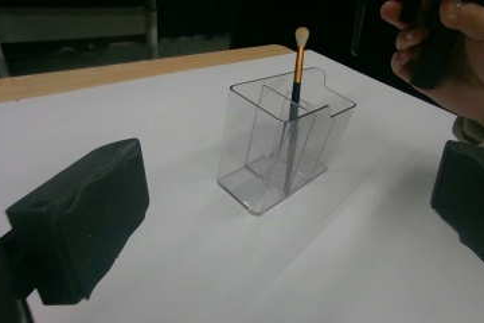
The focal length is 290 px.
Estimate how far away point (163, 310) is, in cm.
18.7
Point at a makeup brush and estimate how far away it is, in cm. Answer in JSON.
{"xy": [301, 34], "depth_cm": 27.9}
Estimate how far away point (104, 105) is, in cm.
35.5
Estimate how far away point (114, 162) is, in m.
0.070
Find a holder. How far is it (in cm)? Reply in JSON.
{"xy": [277, 148], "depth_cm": 22.1}
